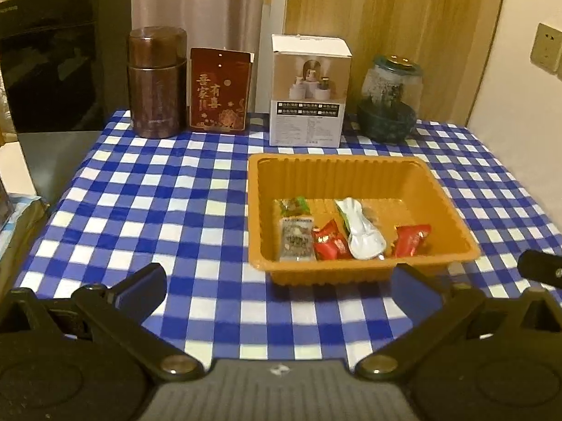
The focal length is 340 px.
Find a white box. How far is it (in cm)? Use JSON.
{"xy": [309, 91], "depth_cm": 57.6}
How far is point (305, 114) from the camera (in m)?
0.603
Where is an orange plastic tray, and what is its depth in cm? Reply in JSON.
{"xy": [344, 169], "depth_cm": 50.6}
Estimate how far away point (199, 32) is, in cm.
141.5
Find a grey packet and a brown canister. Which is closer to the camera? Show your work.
Grey packet: at (298, 244), depth: about 41.2 cm
Brown canister: at (158, 82), depth: about 55.7 cm
Compare the depths: 41.2 < 55.7
Closer to the camera: grey packet
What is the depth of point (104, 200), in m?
0.464
